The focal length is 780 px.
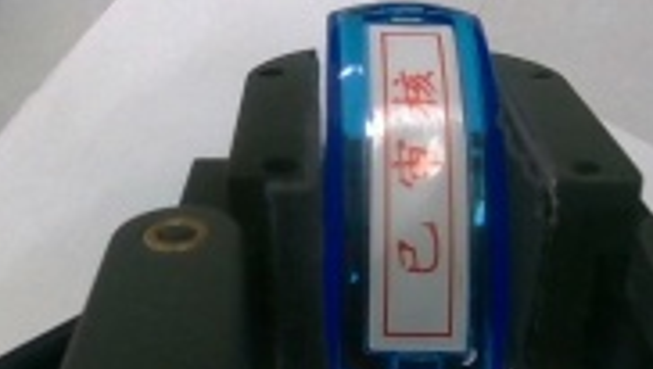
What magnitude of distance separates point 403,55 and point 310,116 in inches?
0.58

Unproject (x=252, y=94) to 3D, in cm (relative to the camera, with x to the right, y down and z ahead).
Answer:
(-0.9, -1.1, 10.0)

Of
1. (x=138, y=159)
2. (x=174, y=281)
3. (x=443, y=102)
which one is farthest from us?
(x=138, y=159)

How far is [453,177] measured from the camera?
0.091 meters

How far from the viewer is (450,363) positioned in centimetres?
9.1

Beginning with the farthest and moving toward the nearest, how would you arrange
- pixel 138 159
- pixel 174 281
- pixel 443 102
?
pixel 138 159, pixel 443 102, pixel 174 281

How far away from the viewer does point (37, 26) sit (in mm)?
147

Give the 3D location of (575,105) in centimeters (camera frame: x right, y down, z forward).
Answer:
(3.1, -1.0, 9.6)

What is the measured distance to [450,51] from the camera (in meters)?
0.098

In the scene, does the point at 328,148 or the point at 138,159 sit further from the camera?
the point at 138,159

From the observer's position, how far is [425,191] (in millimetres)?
90

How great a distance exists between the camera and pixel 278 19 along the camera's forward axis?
0.505ft

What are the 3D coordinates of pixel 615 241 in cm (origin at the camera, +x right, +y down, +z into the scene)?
(3.1, 0.6, 8.2)

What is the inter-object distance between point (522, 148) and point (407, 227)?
0.016 meters

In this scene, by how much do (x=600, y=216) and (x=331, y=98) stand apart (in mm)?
35

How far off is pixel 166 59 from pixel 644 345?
0.335ft

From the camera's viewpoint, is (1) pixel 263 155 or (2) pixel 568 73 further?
(2) pixel 568 73

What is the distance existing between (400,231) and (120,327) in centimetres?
3.7

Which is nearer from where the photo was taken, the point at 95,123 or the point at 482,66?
the point at 482,66

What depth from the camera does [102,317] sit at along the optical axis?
0.066 m

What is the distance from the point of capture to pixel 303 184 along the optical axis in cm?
8.2

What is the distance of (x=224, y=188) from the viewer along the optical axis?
9.2 cm
